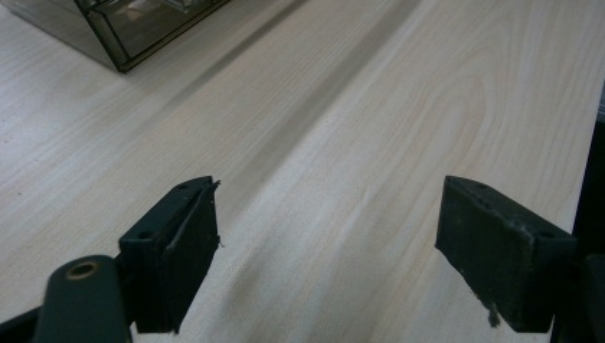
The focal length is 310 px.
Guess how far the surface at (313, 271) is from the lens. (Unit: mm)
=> Roughly 127 mm from the viewpoint.
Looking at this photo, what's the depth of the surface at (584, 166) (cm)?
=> Depth: 15.3 cm.
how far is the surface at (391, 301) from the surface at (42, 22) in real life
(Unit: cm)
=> The distance is about 26.6 cm.
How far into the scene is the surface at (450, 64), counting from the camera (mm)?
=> Close to 191 mm.
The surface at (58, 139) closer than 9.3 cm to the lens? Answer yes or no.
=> No
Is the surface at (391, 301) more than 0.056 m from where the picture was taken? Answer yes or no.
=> Yes
